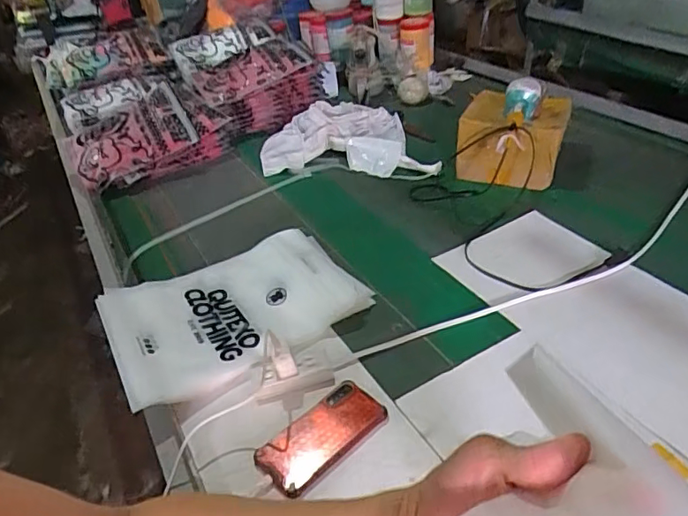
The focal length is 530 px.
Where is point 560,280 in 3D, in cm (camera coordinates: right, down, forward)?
(35.8, 3.7, 86.6)

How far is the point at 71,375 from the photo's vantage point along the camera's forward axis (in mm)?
2043

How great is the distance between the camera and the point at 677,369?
0.731 metres

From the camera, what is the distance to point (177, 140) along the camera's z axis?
1.288m

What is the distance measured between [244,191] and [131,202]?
0.254 meters

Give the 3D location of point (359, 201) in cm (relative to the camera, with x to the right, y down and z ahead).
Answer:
(3.5, -13.1, 123.3)

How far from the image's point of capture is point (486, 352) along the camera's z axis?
2.470 ft

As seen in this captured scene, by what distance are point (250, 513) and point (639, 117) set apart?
1427mm

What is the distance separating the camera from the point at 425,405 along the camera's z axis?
0.728 m

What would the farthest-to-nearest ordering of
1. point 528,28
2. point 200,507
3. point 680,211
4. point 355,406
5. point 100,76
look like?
point 528,28, point 100,76, point 680,211, point 355,406, point 200,507

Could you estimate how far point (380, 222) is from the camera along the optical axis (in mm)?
1130

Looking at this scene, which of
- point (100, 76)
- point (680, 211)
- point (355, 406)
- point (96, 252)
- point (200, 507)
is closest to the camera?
point (200, 507)

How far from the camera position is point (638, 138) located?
3.989 ft

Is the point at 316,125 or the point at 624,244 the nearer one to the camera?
the point at 624,244

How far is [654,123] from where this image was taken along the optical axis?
1.367 m

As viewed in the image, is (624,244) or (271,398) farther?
(624,244)

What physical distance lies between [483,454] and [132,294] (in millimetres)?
739

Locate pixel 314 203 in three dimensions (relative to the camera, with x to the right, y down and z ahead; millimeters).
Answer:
(-68, -127, 1235)

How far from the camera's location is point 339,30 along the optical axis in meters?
1.841

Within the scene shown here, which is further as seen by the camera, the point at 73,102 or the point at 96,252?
the point at 73,102

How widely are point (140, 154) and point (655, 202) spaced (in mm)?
1099

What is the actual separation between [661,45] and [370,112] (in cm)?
106.0

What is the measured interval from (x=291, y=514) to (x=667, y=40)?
1.939m
